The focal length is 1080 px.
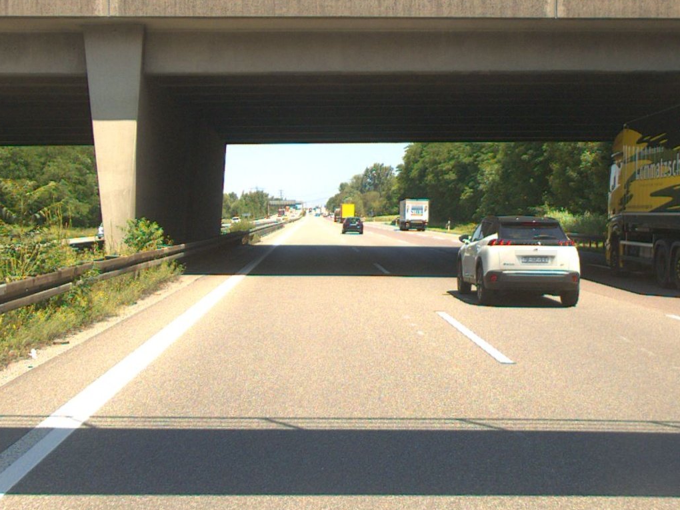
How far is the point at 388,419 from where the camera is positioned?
813cm

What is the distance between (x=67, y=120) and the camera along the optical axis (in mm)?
39912

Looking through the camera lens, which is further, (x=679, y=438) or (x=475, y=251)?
(x=475, y=251)

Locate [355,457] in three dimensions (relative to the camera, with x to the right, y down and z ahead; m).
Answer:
(0.10, 1.22, 6.88)

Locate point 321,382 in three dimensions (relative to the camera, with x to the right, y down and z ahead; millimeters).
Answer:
(-176, 1135, 10132)

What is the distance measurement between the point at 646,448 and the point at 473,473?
4.99ft

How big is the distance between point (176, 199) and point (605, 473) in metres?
28.7

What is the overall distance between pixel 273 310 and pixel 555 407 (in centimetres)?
903

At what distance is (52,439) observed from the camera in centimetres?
740

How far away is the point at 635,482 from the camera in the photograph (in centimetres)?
642

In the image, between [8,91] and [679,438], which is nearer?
[679,438]

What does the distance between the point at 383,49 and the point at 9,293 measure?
17.0 m

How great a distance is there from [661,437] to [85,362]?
6.03 metres

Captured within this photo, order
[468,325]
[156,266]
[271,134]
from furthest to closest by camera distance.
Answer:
[271,134] > [156,266] > [468,325]

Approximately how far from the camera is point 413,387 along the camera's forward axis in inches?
384

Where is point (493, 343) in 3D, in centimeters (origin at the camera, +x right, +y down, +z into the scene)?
(187, 102, 1320)

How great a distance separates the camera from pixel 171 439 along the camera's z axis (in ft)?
24.5

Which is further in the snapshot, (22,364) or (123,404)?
(22,364)

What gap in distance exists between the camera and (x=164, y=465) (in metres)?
6.67

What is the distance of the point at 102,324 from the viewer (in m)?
15.1

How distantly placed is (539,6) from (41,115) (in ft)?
69.9

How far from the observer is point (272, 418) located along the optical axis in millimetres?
8220

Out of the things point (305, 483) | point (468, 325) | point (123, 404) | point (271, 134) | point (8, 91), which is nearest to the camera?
point (305, 483)
